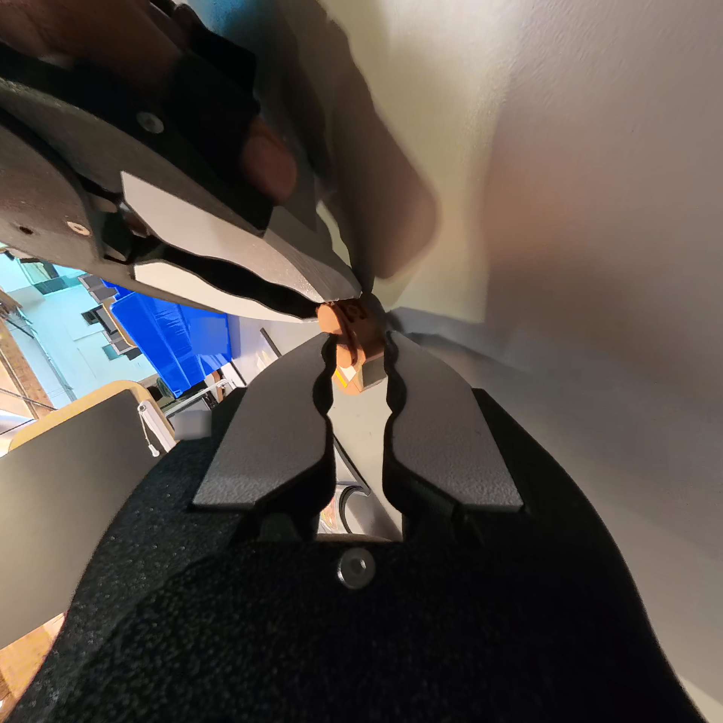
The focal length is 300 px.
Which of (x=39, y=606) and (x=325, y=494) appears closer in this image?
(x=325, y=494)

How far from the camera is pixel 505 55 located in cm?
7.0

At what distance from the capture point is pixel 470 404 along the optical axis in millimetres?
88

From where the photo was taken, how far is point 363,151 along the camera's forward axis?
11.2cm

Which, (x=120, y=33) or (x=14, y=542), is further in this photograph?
(x=14, y=542)

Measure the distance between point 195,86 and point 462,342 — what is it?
0.120 metres

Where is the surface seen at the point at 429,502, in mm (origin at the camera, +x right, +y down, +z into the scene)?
(15, 31, 66)

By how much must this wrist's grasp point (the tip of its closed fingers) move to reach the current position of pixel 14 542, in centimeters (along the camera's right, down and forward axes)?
(-60.1, 32.6, 38.4)

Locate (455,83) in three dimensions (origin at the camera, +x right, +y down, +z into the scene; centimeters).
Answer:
(2.5, -7.3, 8.0)

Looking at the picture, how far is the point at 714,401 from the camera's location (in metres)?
0.071

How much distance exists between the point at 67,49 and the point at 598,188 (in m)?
0.139

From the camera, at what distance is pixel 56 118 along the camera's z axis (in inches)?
2.92

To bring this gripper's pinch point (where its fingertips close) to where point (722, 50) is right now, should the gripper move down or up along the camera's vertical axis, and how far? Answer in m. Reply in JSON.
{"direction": "up", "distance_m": 0.040}

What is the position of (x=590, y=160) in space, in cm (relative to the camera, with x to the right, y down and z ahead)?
(5.1, -4.5, 6.7)

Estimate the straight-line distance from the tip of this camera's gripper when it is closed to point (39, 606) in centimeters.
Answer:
80.4

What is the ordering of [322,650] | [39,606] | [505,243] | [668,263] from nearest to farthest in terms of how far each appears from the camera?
[322,650] < [668,263] < [505,243] < [39,606]

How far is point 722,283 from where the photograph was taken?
6.1 cm

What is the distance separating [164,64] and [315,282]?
76 mm

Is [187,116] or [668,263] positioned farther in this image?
[187,116]

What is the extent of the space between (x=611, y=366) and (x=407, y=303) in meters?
0.074

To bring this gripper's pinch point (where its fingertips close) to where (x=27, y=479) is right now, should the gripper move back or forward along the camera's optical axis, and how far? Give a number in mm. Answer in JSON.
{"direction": "forward", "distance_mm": 388}

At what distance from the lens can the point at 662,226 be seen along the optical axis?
0.210 feet

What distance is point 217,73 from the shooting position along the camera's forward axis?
0.307ft

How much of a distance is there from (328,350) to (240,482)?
6.3 centimetres

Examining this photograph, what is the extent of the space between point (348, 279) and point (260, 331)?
21.5cm

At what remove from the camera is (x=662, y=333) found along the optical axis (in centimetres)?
7.2

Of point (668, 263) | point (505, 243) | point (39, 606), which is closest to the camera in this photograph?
point (668, 263)
